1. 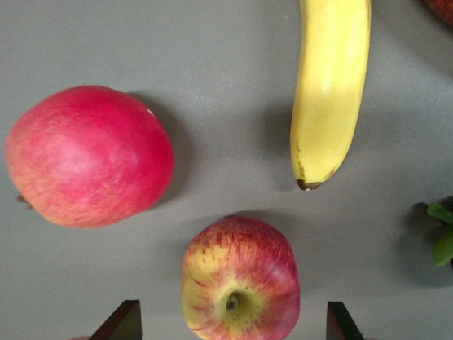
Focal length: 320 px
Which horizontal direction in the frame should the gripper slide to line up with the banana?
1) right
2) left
1
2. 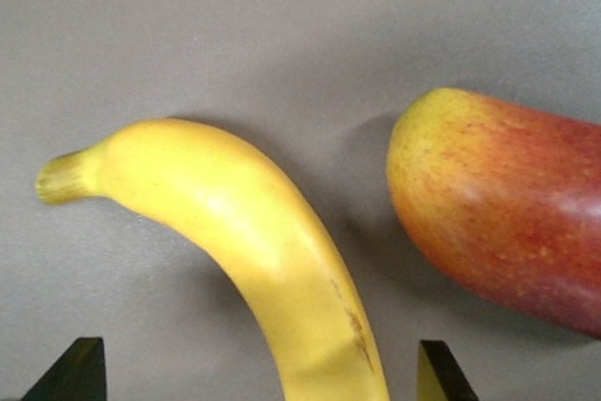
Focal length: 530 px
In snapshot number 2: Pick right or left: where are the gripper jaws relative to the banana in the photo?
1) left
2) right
2
